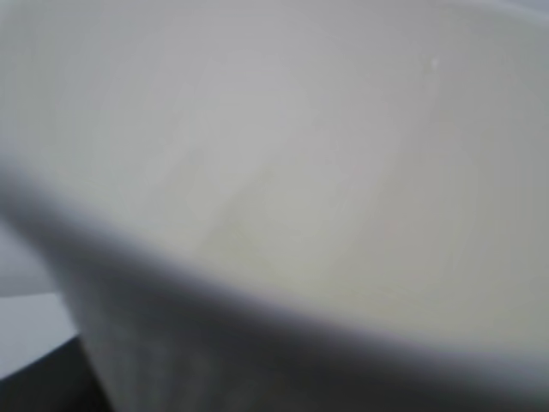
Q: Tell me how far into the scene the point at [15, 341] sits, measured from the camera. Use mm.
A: 214
